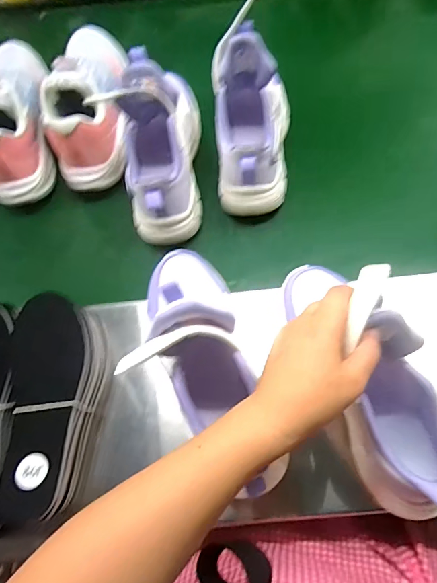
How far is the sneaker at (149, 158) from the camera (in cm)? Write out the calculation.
Edge pixels: (128, 52), (197, 232)
True size across the view ~ 23.5 cm
Size in the image = sqrt((197 - 128)**2 + (232 - 52)**2) = 193 px
Focal length ~ 400 px
Depth = focal length * true size / size in the image = 400 * 23.5 / 193 = 48.7 cm
